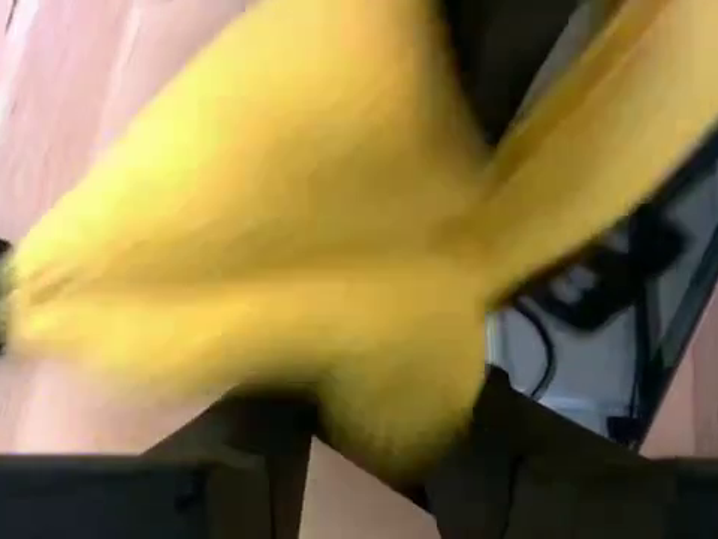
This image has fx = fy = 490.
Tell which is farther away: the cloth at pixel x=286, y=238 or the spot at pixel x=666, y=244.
The spot at pixel x=666, y=244

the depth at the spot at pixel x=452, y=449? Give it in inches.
3.1 inches

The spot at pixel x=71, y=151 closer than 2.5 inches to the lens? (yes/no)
No

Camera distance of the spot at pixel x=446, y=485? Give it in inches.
3.2 inches

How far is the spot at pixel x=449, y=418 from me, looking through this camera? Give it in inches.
3.1 inches

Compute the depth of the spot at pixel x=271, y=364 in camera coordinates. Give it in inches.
3.2 inches

